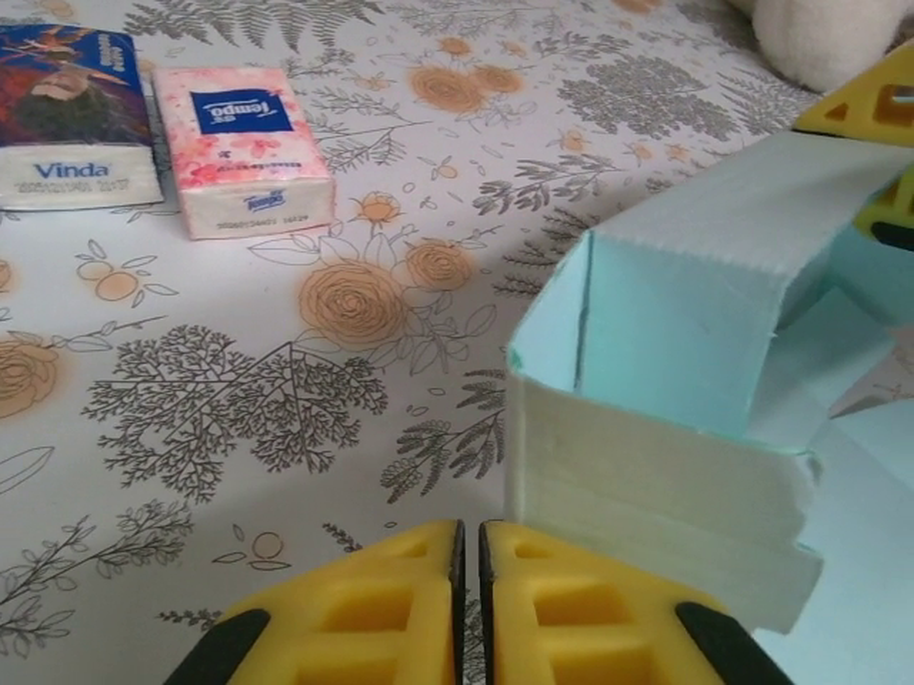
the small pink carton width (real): 51 mm
